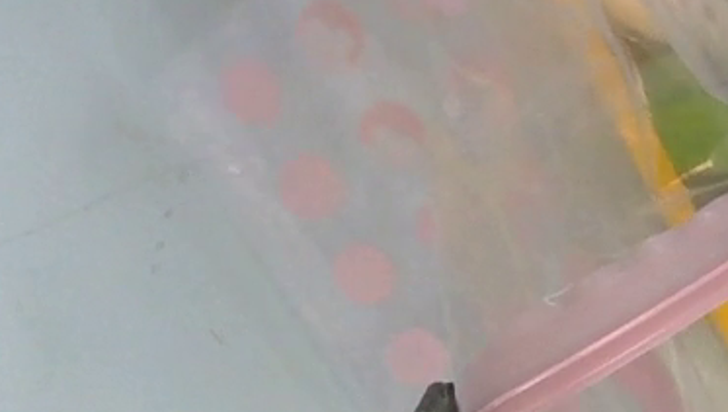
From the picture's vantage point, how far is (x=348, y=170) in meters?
0.41

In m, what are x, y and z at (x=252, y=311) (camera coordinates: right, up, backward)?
(-0.051, -0.050, -0.399)

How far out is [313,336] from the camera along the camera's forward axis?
1.293ft

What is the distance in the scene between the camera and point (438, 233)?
15.45 inches

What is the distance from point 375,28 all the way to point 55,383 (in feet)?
0.73

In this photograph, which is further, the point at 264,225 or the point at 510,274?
the point at 264,225

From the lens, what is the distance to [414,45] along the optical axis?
41.1cm

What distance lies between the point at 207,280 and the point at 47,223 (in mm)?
80

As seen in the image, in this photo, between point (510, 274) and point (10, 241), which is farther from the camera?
point (10, 241)

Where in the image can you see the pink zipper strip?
(658, 291)

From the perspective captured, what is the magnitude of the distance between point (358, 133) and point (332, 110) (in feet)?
0.05

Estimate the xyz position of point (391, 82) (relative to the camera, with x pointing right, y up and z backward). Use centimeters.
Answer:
(1.5, 5.8, -41.1)

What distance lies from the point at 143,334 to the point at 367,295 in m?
0.11

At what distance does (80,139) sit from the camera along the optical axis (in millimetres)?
423

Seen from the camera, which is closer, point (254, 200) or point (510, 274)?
point (510, 274)

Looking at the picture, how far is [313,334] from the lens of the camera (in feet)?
1.29

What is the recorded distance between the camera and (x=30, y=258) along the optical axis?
0.41 m

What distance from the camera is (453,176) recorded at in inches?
15.60
